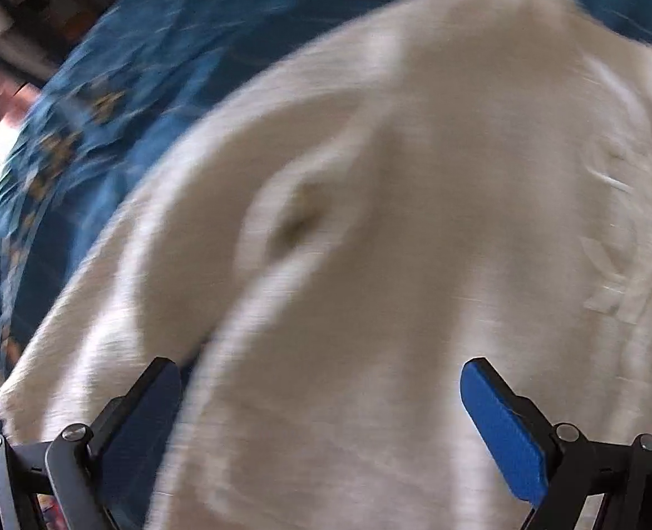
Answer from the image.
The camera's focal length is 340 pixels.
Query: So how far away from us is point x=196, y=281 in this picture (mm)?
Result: ~197mm
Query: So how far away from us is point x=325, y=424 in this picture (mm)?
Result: ~168mm
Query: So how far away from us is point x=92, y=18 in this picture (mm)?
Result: ~1014mm
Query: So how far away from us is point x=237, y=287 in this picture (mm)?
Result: ~200mm
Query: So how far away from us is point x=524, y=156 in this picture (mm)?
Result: ~178mm
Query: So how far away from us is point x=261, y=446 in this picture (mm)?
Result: ~171mm
